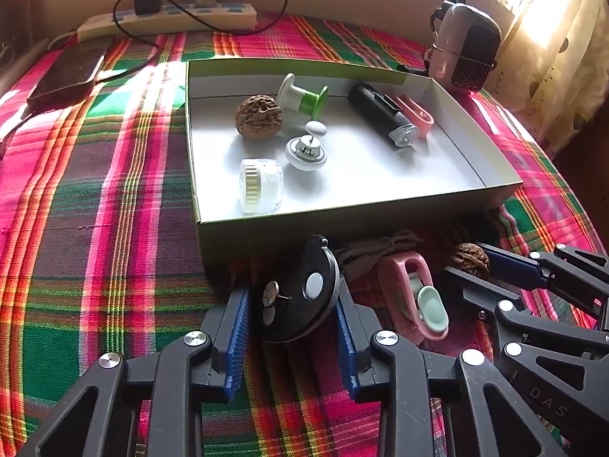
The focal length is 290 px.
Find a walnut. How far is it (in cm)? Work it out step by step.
Pixel: (258, 115)
Edge pixels: (235, 116), (281, 116)
Apparent size = 281 - 235 = 46 px
Real size ~ 2.9 cm
Depth = focal length * real size / apparent size = 290 * 2.9 / 46 = 18.3 cm
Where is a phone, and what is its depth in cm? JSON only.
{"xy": [68, 81], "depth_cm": 18.9}
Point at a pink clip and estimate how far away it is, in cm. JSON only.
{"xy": [412, 111], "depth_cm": 22.9}
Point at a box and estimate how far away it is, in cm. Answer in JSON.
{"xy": [373, 188], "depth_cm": 18.4}
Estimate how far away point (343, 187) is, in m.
0.179
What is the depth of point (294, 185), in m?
0.172
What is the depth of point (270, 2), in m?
0.411
